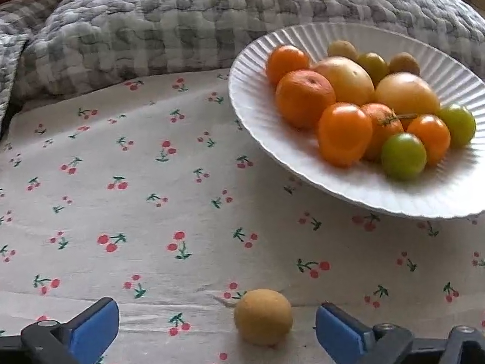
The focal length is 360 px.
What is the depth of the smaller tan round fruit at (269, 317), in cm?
15.9
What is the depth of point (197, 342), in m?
0.168
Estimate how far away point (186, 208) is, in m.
0.215
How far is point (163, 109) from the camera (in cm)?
26.3
